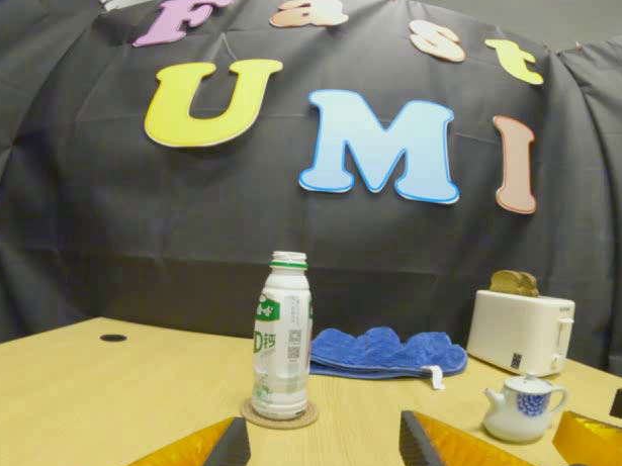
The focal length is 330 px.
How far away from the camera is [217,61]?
775mm

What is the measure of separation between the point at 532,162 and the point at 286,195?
74.1 centimetres

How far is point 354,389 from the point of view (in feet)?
1.453

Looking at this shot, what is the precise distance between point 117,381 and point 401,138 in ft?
2.669

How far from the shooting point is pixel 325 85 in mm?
764

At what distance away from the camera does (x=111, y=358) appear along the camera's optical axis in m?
0.460

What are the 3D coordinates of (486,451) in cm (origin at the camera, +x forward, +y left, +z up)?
(8.2, -6.9, -9.1)

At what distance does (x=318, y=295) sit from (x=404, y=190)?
0.340m

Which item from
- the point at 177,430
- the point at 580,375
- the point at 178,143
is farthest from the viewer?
the point at 178,143

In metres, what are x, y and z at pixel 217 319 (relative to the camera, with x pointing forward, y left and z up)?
(0.699, 0.217, -0.223)

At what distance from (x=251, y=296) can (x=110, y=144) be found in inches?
23.43

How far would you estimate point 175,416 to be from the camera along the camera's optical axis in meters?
0.299

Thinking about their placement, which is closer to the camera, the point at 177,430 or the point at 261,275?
the point at 177,430

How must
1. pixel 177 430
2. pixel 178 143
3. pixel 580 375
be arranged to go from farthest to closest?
1. pixel 178 143
2. pixel 580 375
3. pixel 177 430

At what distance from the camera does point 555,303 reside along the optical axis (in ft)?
1.584

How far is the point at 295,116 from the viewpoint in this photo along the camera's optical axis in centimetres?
75.2

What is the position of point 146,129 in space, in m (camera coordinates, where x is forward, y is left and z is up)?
(0.724, 0.421, 0.319)

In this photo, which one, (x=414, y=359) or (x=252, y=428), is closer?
(x=252, y=428)

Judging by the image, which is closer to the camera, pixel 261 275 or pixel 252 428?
pixel 252 428

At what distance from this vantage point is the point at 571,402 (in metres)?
0.312

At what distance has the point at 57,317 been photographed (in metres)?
0.643

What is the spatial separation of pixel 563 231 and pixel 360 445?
93.7 cm

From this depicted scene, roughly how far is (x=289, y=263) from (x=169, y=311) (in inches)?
19.53
